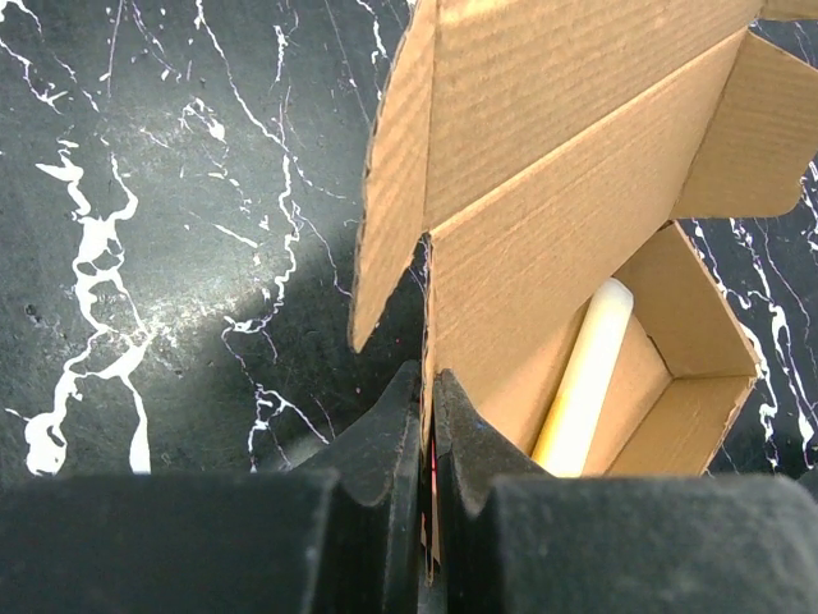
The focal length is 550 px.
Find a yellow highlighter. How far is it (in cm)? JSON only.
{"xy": [561, 448], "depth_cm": 25.2}
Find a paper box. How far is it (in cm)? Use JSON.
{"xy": [592, 118], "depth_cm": 14.4}
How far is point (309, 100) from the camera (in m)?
0.25
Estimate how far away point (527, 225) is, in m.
0.15
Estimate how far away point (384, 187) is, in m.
0.09
